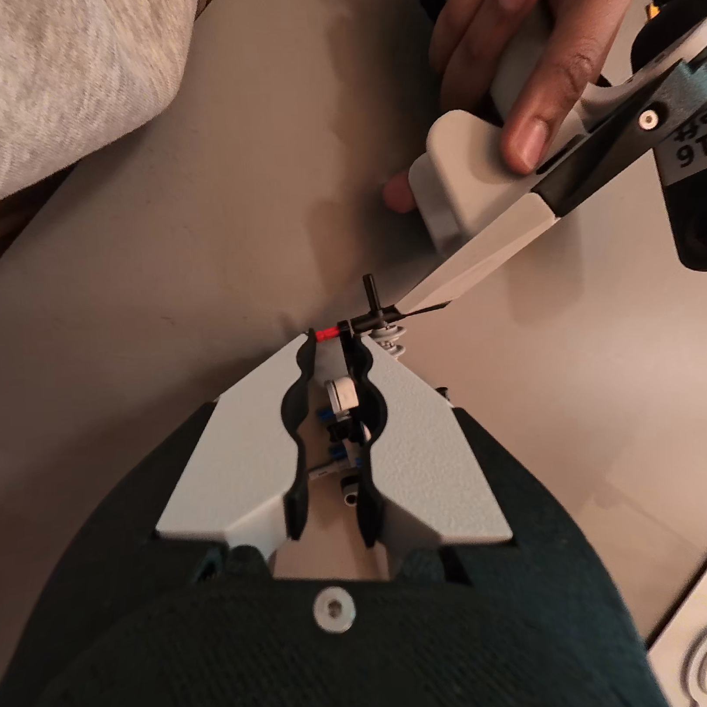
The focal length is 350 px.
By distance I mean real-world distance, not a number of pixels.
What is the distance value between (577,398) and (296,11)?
0.903 ft

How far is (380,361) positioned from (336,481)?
0.117m

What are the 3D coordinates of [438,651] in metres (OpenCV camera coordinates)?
(0.011, 0.039, 0.045)

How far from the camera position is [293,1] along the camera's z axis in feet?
0.560

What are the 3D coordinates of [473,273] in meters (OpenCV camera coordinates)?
(0.047, -0.032, 0.145)

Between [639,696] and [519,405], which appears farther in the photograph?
[519,405]

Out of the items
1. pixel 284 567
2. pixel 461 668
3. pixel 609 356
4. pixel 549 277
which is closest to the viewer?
pixel 461 668

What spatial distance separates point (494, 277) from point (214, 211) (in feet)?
0.530

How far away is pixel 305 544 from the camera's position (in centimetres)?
20.3

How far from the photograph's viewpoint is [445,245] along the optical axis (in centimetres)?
17.0

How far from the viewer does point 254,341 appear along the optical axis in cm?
18.3

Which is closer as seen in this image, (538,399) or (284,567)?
(284,567)

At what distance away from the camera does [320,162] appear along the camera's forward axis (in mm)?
183

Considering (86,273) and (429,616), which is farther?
(86,273)

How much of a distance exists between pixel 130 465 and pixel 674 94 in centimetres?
26.3

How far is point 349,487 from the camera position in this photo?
188mm

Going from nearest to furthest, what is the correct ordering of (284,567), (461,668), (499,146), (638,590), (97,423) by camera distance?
(461,668) → (499,146) → (97,423) → (284,567) → (638,590)

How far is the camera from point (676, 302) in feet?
0.860

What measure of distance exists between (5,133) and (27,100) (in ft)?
0.041

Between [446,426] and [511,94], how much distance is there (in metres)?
0.148

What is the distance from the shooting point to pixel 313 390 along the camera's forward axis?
0.195 meters

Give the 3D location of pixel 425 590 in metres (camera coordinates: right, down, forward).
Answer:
(0.010, 0.035, 0.051)

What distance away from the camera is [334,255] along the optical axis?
7.47 inches
